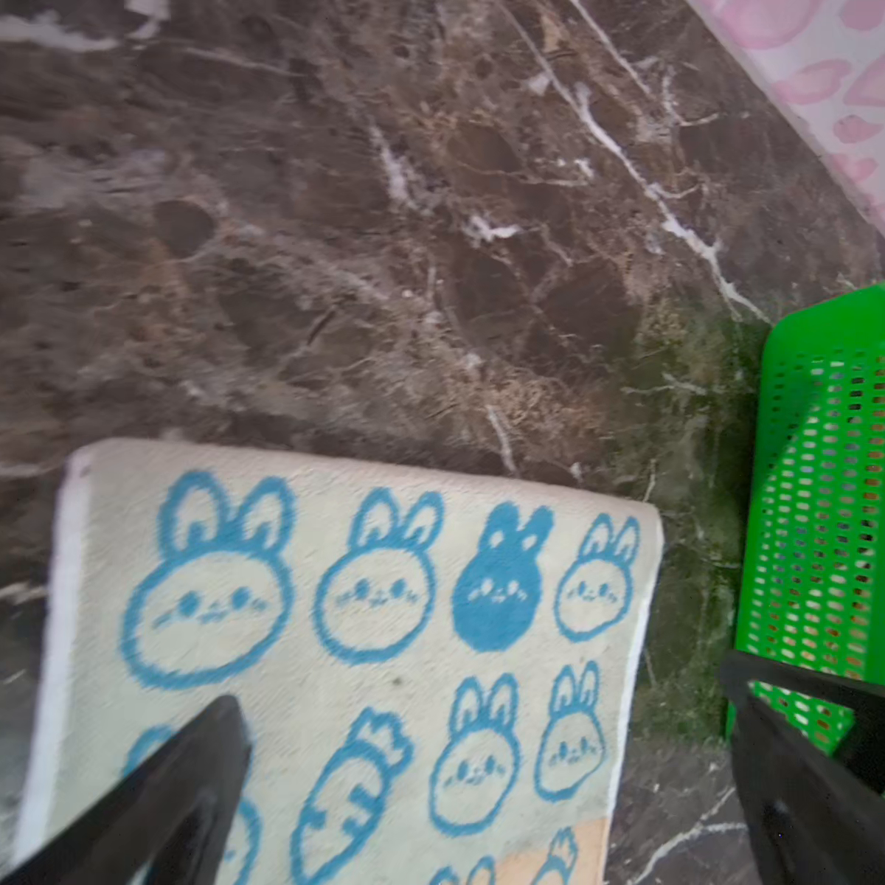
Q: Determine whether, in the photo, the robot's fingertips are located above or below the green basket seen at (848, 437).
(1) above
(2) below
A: 2
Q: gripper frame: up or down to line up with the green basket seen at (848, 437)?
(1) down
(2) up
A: 1
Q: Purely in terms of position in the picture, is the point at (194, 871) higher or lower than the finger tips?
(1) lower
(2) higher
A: 1
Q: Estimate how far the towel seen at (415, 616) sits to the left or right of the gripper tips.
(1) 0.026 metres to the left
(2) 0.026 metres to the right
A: 1
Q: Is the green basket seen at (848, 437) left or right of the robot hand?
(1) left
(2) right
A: 2
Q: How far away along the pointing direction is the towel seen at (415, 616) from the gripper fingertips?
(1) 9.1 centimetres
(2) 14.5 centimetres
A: 1
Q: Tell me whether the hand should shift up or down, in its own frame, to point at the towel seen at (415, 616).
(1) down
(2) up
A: 1
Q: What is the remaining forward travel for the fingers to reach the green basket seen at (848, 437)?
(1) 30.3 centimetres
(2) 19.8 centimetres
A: 2
